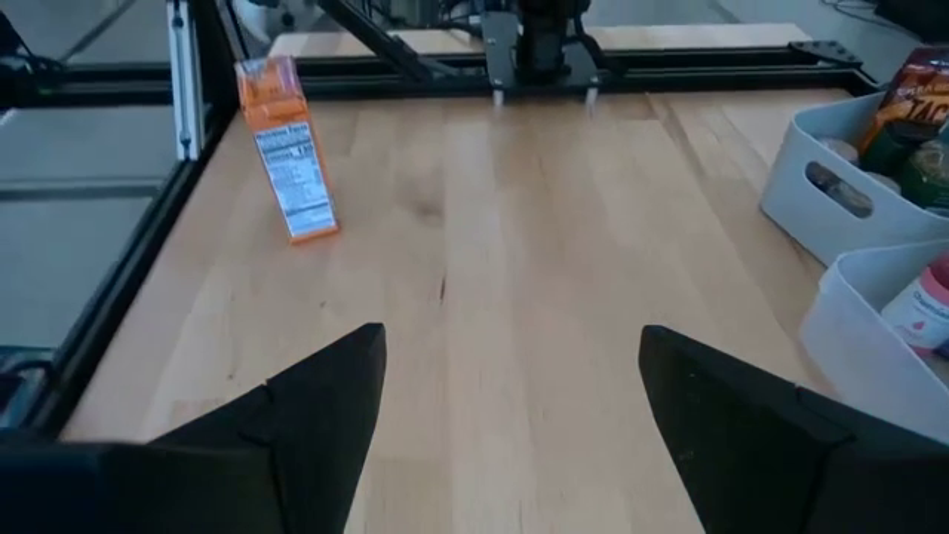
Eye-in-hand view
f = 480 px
Q1. gripper aperture needed for the orange box? Use a full sentence.
A1. Measured across, the orange box comes to 4 centimetres.

Q2. Depth of the orange box from the viewer? Use a full sentence.
A2. By my estimate, the orange box is 32 centimetres from the camera.

Q3. The orange box, length end to end? Use a full sentence.
A3. A ruler laid along the orange box would read about 13 centimetres.

